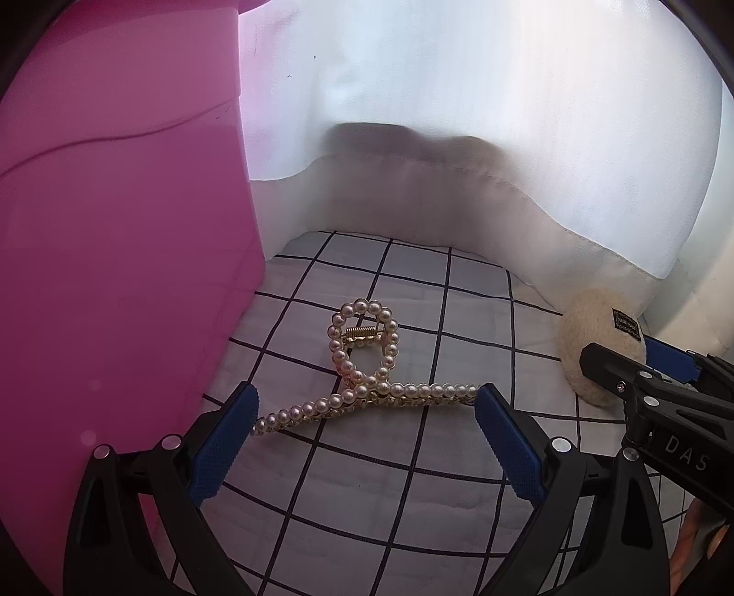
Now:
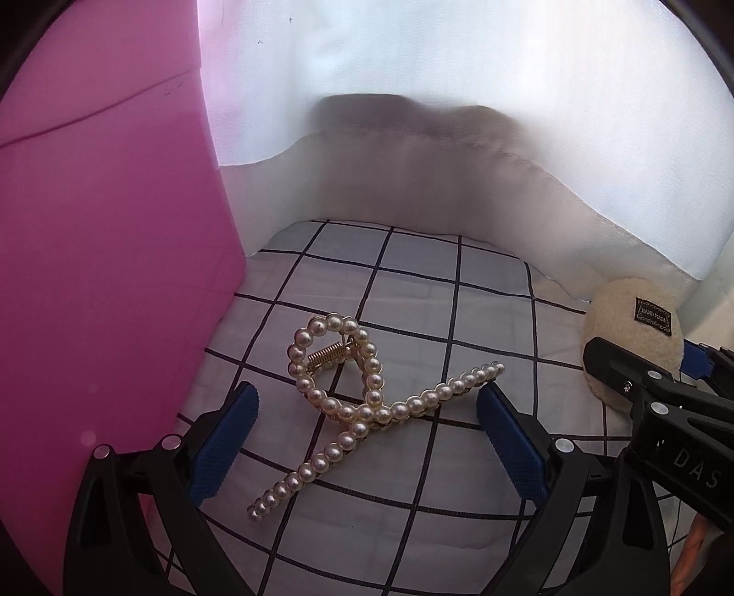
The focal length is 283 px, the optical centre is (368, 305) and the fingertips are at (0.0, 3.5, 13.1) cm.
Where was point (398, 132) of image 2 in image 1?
[400, 157]
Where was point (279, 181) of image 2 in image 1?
[296, 196]
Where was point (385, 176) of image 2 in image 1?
[387, 195]
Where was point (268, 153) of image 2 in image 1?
[291, 171]
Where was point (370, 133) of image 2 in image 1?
[375, 157]
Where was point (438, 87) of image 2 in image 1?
[435, 120]
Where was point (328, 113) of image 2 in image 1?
[340, 138]
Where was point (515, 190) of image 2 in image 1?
[498, 208]
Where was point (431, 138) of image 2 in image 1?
[428, 163]
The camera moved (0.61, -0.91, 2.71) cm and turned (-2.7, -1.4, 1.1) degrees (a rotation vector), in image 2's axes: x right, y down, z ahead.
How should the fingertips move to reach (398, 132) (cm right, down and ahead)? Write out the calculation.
Same point in image 1: (400, 157)
Lens distortion: too large to triangulate
Depth ≈ 14.0 cm
Right of the camera ≈ 1.7 cm
Down from the camera ≈ -10.0 cm
From the fingertips = (right, down, depth) - fingertips = (1.7, -10.0, 14.0) - (0.0, 3.5, 13.1) = (1.7, -13.5, 0.9) cm
If I closed now, would that point be between the fingertips? no
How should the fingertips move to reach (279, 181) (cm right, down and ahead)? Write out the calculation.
Same point in image 1: (296, 196)
Lens distortion: too large to triangulate
Depth ≈ 15.1 cm
Right of the camera ≈ -5.3 cm
Down from the camera ≈ -7.4 cm
From the fingertips = (right, down, depth) - fingertips = (-5.3, -7.4, 15.1) - (0.0, 3.5, 13.1) = (-5.3, -10.9, 2.0) cm
If I closed now, would that point be between the fingertips? no
